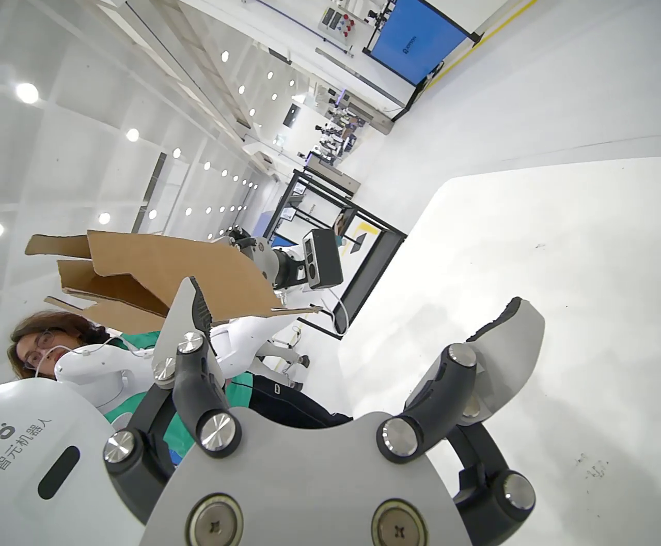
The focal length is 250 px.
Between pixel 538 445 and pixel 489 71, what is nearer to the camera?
pixel 538 445

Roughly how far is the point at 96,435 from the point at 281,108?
6.52m

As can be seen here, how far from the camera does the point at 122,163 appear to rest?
384.3cm

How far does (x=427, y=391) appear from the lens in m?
0.07

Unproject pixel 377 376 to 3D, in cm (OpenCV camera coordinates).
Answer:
(14.1, 22.6, 54.8)

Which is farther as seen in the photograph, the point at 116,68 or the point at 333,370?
the point at 116,68

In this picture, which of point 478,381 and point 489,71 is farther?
point 489,71

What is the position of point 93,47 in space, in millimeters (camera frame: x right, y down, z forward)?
(-2686, -2829, 2791)

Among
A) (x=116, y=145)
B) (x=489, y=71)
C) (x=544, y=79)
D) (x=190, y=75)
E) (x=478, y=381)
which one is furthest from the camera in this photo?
(x=190, y=75)

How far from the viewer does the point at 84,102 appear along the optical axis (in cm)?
298.4

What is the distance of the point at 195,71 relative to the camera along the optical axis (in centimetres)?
428.3

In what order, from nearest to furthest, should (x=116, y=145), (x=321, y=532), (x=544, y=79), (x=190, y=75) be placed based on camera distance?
(x=321, y=532)
(x=544, y=79)
(x=116, y=145)
(x=190, y=75)

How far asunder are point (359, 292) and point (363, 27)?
390.6 centimetres

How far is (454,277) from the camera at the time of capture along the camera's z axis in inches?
18.34

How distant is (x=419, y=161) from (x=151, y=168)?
4435 millimetres

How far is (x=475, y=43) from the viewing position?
2428mm

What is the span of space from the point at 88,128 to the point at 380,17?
4175 mm

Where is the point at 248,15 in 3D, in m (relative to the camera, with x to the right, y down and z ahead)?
(-0.853, -3.502, 3.114)

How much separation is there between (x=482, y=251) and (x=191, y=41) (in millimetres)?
5489

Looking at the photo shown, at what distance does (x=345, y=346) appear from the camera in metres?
0.76

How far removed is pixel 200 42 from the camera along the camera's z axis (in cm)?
376.3

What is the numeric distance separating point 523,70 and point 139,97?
4813mm

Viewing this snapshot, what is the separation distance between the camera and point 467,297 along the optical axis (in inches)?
16.39
